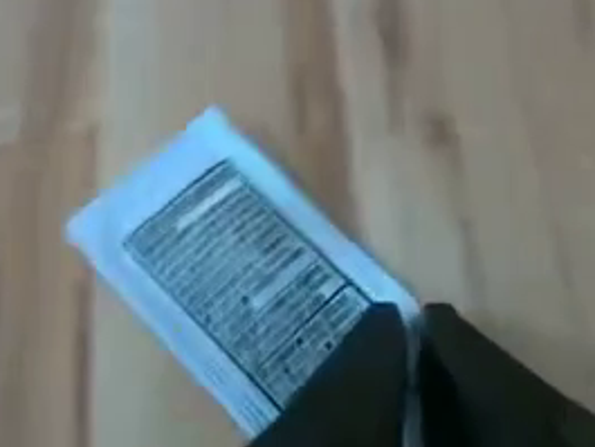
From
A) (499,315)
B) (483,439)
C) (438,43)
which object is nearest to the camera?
(483,439)

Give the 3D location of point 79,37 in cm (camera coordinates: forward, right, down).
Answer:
(14.3, -4.1, -3.6)

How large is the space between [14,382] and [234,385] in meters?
0.036

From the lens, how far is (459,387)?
0.260ft

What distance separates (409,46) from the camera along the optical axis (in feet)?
0.439

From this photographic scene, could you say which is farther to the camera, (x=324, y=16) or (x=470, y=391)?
(x=324, y=16)

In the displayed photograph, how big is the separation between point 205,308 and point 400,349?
3.8cm

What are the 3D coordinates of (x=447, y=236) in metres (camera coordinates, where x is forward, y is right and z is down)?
(0.119, 0.025, 0.002)

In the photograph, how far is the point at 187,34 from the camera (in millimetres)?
140

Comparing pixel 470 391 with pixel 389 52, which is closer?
pixel 470 391

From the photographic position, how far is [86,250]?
12.5 cm

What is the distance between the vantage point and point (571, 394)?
107 millimetres

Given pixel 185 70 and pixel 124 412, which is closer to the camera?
pixel 124 412

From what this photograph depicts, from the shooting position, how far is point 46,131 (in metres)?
0.135

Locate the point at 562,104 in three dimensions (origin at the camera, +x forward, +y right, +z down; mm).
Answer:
(125, 47, -21)

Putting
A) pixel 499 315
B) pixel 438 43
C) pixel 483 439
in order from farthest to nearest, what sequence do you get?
pixel 438 43, pixel 499 315, pixel 483 439

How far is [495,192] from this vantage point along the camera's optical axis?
12.1 cm

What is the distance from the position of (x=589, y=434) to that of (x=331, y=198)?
0.217 feet

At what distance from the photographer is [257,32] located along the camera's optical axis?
0.455 feet

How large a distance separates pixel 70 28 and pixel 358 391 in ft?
0.329

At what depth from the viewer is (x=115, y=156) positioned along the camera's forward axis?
13.2 centimetres

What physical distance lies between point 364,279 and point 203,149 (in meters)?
0.037
